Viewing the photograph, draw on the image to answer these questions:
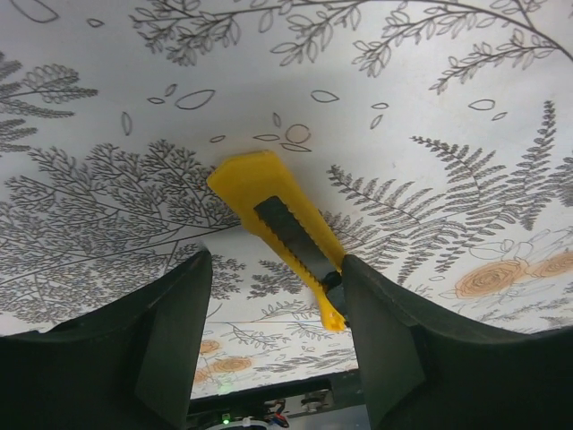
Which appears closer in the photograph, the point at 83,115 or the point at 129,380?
the point at 129,380

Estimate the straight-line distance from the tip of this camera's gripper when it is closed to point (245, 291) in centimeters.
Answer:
3.5

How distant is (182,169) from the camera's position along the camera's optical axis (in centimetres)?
11.3

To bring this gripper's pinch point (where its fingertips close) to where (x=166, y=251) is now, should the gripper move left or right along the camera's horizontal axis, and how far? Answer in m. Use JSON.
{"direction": "left", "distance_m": 0.045}

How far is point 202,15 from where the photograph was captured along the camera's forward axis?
80 mm

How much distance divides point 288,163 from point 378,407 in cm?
7.7

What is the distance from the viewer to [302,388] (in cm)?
31.5

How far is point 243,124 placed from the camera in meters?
0.104

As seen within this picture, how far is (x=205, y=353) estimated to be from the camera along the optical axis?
22.5 centimetres

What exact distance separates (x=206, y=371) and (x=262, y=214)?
0.570ft

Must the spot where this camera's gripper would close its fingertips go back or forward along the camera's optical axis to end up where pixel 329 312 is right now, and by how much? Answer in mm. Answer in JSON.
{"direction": "forward", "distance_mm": 27}

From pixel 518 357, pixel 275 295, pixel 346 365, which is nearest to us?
pixel 518 357

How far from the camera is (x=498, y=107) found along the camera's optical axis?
110 millimetres

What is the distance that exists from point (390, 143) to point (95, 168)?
0.095m

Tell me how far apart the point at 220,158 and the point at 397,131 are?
0.188 feet

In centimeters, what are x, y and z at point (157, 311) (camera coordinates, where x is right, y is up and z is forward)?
(-3.0, -2.2, 8.5)

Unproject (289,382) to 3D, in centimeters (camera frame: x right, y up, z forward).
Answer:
(0.9, -14.1, 30.2)

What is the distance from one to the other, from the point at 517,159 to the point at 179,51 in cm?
12.4

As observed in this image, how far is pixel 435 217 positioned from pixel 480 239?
3.7cm

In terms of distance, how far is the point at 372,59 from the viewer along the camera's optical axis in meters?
0.094

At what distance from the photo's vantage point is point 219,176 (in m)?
0.112

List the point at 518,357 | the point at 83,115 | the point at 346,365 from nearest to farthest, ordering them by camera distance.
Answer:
the point at 518,357 < the point at 83,115 < the point at 346,365

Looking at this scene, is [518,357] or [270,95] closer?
[518,357]

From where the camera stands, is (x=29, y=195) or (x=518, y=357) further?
(x=29, y=195)

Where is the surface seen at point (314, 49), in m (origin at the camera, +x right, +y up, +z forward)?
(0.009, 0.043, 0.090)

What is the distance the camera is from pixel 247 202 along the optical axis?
11.9cm

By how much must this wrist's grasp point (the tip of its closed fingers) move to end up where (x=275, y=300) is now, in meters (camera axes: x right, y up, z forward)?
(-0.001, -0.025, 0.036)
